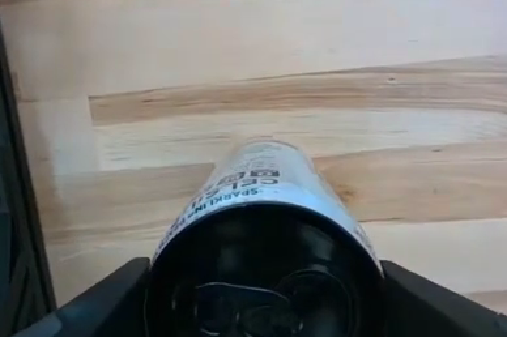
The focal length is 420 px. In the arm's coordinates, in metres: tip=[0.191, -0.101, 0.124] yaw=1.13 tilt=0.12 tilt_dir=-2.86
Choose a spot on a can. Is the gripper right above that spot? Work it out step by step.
Can: pixel (264, 311)
Spot straight below the gripper: (262, 277)
Offset right in the picture: about 0.000 m
Offset up in the picture: about 0.000 m
Picture right, in the arm's axes = (cos(yaw), sin(yaw)) = (cos(1.13), sin(1.13)) = (0.427, 0.904)
Picture up, in the arm's axes = (-sin(yaw), cos(yaw)) = (-0.904, 0.427)
Move = offset right * picture right + offset up * picture up = 0.000 * (0.427, 0.904) + 0.000 * (-0.904, 0.427) = (0.000, 0.000) m
Goal = tip + move = (0.191, -0.101) + (0.000, 0.000) = (0.191, -0.101) m
Distance to move = sqrt(0.000^2 + 0.000^2) = 0.000 m
Lined up (within 0.02 m)? 0.000 < 0.02, so yes
